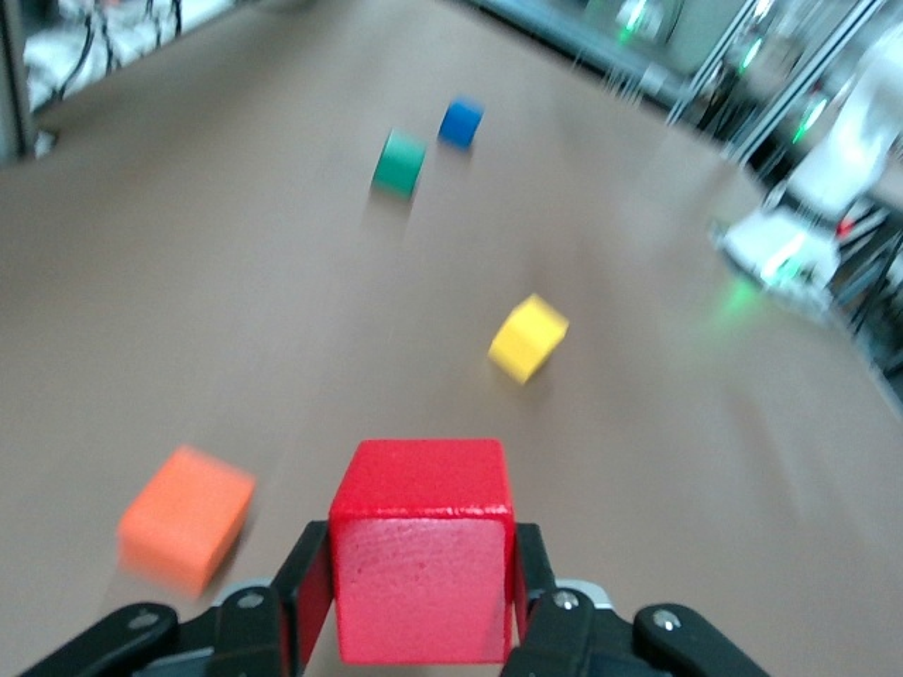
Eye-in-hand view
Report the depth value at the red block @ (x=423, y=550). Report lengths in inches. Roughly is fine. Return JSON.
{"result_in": 6}
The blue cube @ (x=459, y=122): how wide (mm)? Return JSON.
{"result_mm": 54}
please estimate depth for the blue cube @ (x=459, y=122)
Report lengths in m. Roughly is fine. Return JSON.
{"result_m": 0.84}
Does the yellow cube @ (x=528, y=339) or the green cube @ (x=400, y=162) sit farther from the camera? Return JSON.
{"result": "green cube"}
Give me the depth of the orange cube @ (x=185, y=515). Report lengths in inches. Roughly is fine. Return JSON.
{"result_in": 12}
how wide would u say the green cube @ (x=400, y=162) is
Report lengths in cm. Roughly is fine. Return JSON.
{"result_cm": 5}
